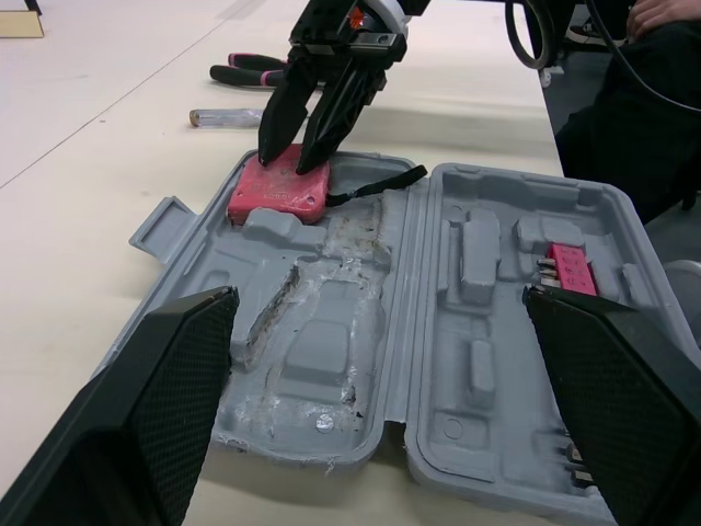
Verify: point (x=229, y=436) has smaller depth from the camera than point (x=264, y=118). Return a boolean.
true
Identify whichever of point (x=157, y=212) and point (x=501, y=467) lies farther from the camera.
point (x=157, y=212)
whats closer to the camera point (x=142, y=374) or point (x=187, y=266)
point (x=142, y=374)
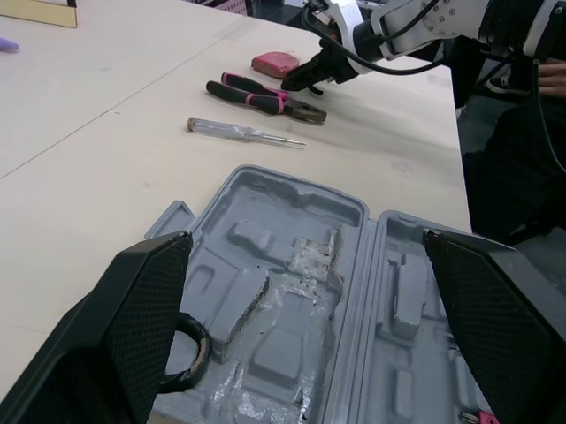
Verify: point (x=143, y=184) has smaller depth from the camera than point (x=20, y=321). Return a boolean.
false
Identify whichever of point (x=413, y=409) and point (x=248, y=261) lies farther from the camera.
point (x=248, y=261)
whats closer to the camera point (x=426, y=386) or point (x=410, y=271)
point (x=426, y=386)
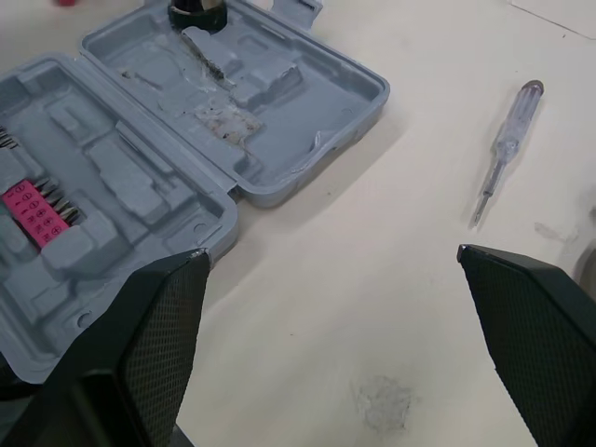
Verify: point (x=262, y=360) has smaller depth from the camera than point (x=89, y=194). Return a boolean.
true
Identify whichever of point (x=121, y=130) and point (x=237, y=405) lies farther from the camera.
point (x=121, y=130)
